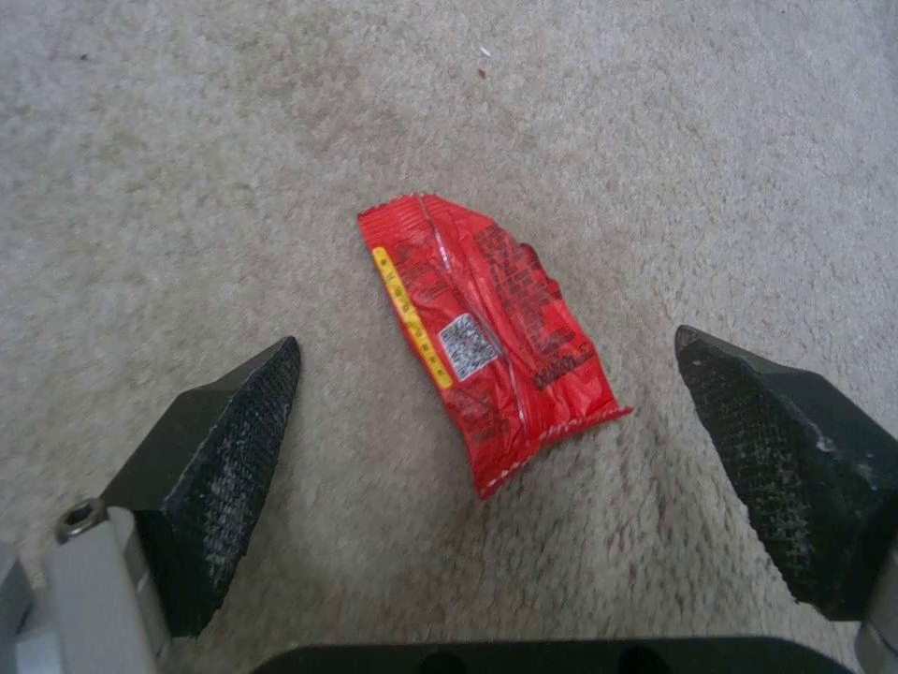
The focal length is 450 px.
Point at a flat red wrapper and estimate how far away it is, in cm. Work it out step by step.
Location: (487, 341)
Opposite edges: (420, 358), (552, 280)
Apparent size = √((552 - 420)² + (358 - 280)²) = 153 px
True size ≈ 5.1 cm
Depth = focal length · true size / apparent size = 450 · 5.1 / 153 = 15.0 cm
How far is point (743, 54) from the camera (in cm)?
23.8
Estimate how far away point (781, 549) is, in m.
0.091
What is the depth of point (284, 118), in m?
0.154
